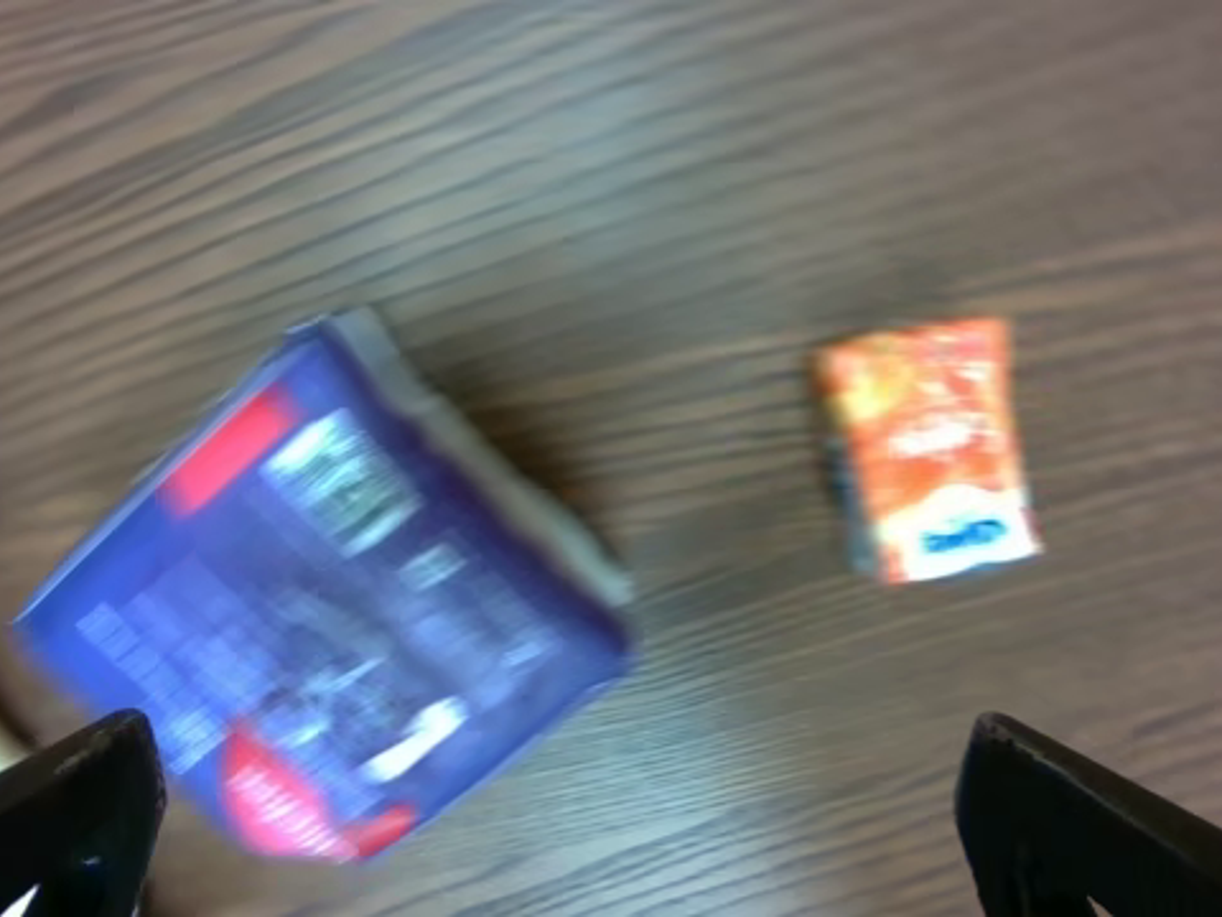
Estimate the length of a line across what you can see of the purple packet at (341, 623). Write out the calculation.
True size: about 10.7 cm
Edges: (173, 454), (489, 771)
Size in the image = sqrt((489 - 173)^2 + (771 - 454)^2) = 448 px
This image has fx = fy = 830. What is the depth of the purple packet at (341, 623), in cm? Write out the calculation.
Depth = focal length * true size / size in the image = 830 * 10.7 / 448 = 19.8 cm
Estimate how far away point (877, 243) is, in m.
0.255
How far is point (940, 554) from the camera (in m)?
0.243
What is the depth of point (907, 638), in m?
0.281
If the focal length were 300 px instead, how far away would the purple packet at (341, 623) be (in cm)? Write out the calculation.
Depth = focal length * true size / size in the image = 300 * 10.7 / 448 = 7.2 cm
